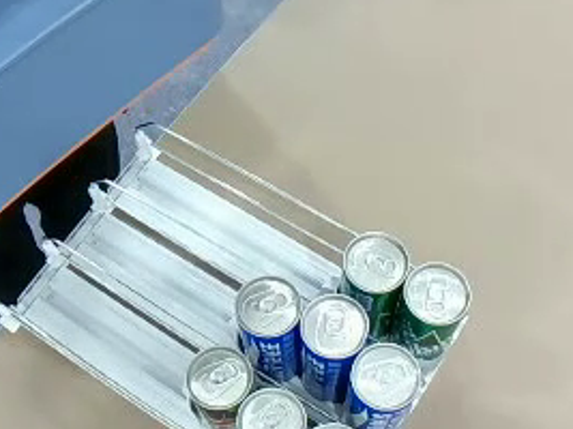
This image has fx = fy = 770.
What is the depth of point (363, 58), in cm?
83.8
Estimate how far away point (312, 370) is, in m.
0.611
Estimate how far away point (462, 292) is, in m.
0.579
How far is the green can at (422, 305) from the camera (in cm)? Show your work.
True span ≈ 4.9 cm
Opposite edges: (402, 293), (458, 326)
Span in the image = √((458 − 402)² + (326 − 293)²) = 65 px
Depth = focal length × true span / span in the image = 770 × 4.9 / 65 = 58.0 cm
